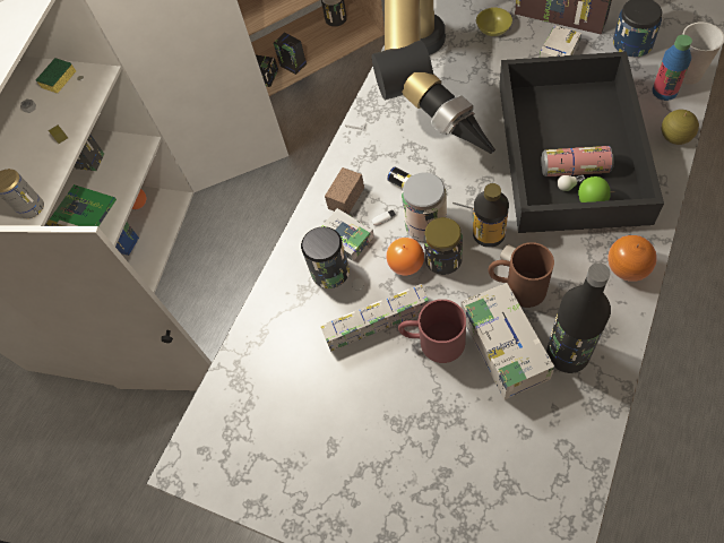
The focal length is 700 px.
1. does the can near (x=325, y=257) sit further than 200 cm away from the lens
no
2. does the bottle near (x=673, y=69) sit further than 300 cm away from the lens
no
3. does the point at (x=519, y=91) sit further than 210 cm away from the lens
no
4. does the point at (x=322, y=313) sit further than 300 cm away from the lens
no
